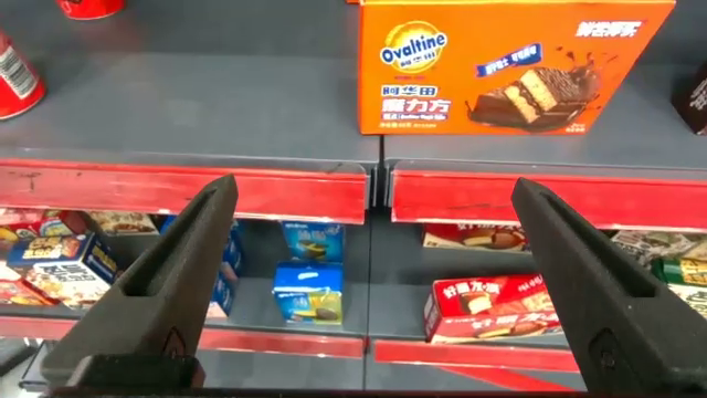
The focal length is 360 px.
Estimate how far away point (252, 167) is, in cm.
26.6
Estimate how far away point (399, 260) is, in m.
0.640
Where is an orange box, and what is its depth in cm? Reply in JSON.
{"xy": [489, 66], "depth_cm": 22.8}
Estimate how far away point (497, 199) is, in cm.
25.8
